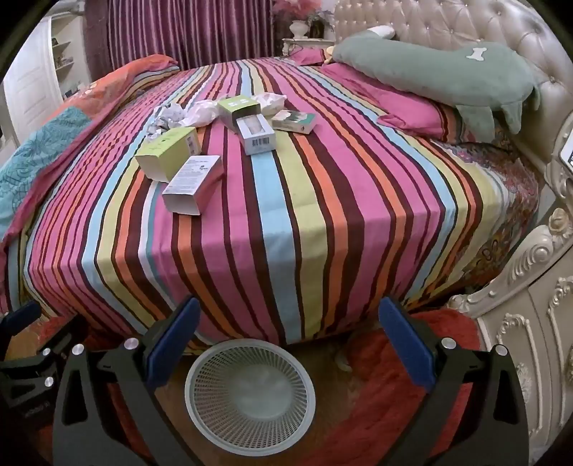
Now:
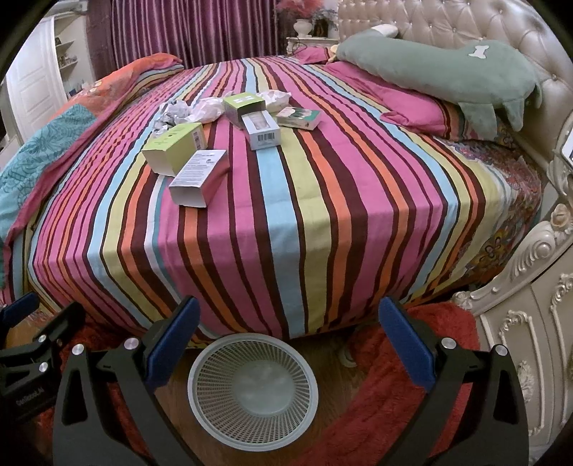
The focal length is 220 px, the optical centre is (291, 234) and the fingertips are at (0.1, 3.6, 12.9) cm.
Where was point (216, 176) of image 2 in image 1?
[210, 182]
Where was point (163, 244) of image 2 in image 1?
[158, 253]
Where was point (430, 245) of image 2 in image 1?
[427, 250]
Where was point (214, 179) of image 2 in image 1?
[208, 186]
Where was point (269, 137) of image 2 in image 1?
[263, 141]
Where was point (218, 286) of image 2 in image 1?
[213, 295]
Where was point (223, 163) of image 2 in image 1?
[217, 169]
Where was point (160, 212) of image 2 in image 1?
[154, 219]
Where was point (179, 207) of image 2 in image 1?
[173, 214]
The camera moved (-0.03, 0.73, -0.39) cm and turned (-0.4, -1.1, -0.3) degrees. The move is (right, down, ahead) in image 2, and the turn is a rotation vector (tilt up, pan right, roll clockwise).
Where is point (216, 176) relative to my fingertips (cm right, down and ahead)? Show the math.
Same point in image 1: (210, 182)
Lens distortion: small
Corrected for the turn = (210, 182) rotated by (0.4, 1.1, 0.3) degrees = (215, 180)
Shift in y = 180 - 176 = 4 px, too small to triangulate
Depth ~ 24.5 cm
Right of the camera ~ -8.9 cm
Down from the camera ~ -7.0 cm
From the fingertips = (right, down, depth) - fingertips = (-8.9, -7.0, 24.5) - (0.1, 3.6, 12.9) = (-9.0, -10.6, 11.6) cm
Would the fingertips close on that exact spot? no
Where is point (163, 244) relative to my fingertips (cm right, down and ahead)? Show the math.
Same point in image 1: (158, 253)
Lens distortion: too large to triangulate
Depth ~ 22.3 cm
Right of the camera ~ -14.7 cm
Down from the camera ~ 1.1 cm
From the fingertips = (right, down, depth) - fingertips = (-14.7, 1.1, 22.3) - (0.1, 3.6, 12.9) = (-14.8, -2.5, 9.4) cm
Would the fingertips close on that exact spot? no
